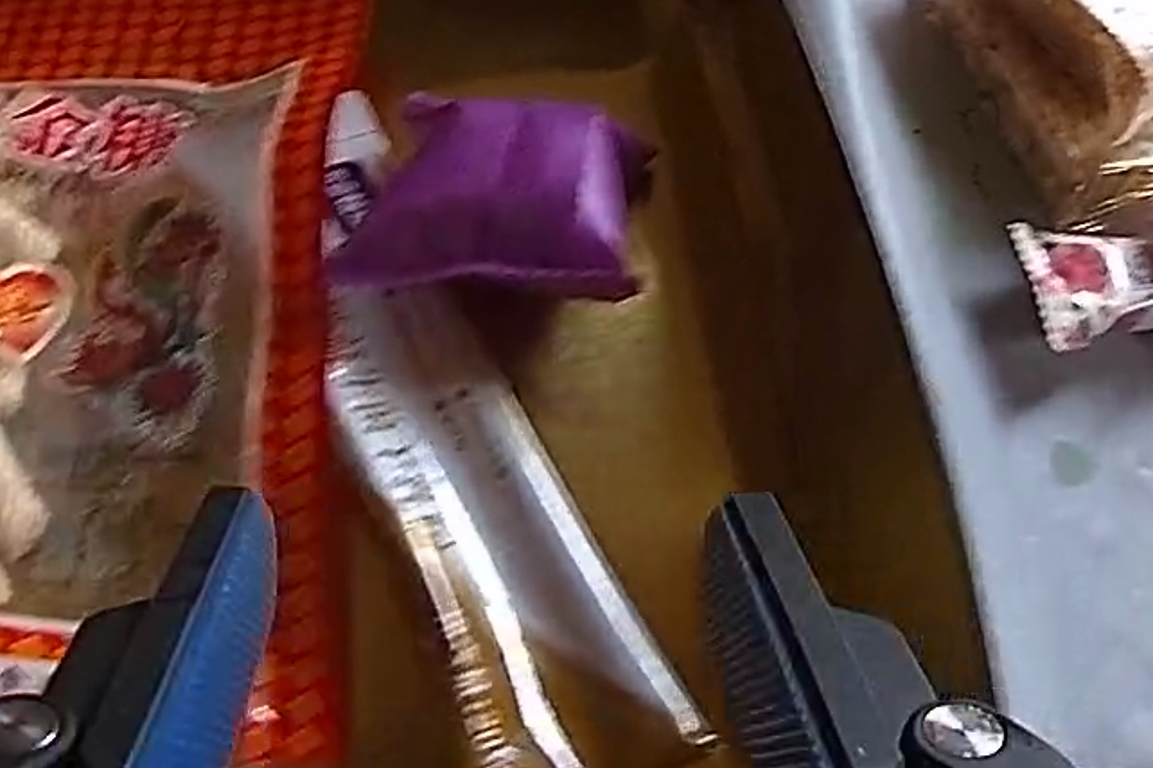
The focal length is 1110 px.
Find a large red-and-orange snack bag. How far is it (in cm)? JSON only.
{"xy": [27, 311], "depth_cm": 21.1}
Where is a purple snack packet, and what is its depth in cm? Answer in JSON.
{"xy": [516, 189], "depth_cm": 20.3}
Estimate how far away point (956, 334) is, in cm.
23.7
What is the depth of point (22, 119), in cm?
24.0
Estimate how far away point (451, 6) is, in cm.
29.1
